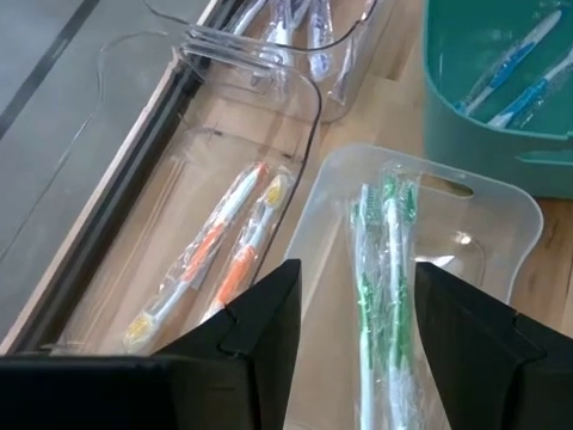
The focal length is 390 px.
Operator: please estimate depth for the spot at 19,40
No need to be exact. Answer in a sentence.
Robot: Looking through the camera, the spot at 19,40 is about 179 cm away.
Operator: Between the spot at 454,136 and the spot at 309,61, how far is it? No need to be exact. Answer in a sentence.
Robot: The estimated distance from the spot at 454,136 to the spot at 309,61 is 19 cm.
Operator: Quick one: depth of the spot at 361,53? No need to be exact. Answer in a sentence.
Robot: The spot at 361,53 has a depth from the camera of 36 cm.
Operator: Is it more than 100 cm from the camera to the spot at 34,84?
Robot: Yes.
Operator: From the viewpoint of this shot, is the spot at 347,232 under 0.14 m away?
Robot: No.
